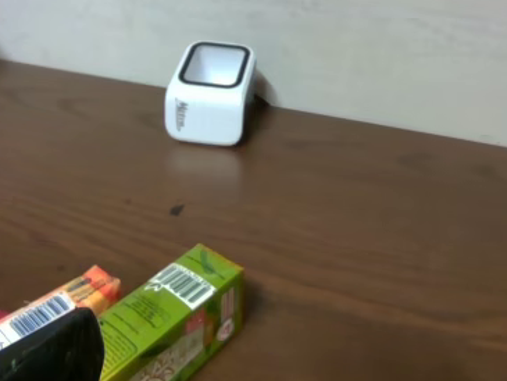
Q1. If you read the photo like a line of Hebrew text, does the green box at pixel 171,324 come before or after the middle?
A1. after

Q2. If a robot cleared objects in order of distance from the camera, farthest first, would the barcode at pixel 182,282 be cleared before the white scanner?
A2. no

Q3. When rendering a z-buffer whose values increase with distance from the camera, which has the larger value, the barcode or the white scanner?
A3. the white scanner

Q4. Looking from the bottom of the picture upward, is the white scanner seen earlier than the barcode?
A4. no

